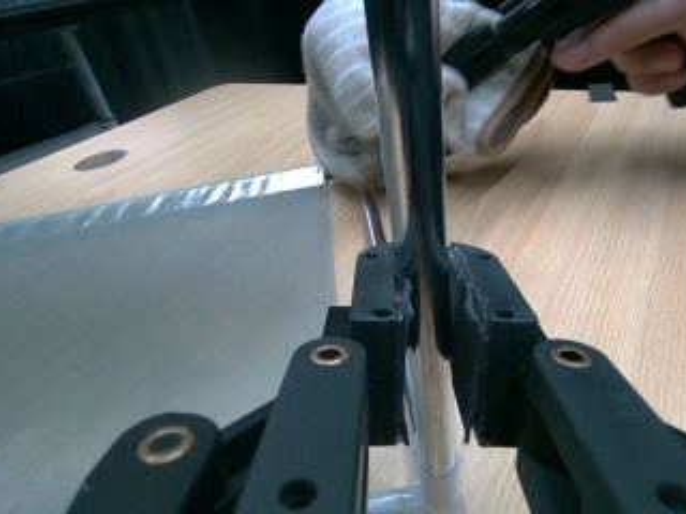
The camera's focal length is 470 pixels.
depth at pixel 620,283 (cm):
20.7
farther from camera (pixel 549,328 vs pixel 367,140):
pixel 367,140
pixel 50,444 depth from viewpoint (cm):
19.1
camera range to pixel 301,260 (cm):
26.8
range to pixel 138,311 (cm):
25.5
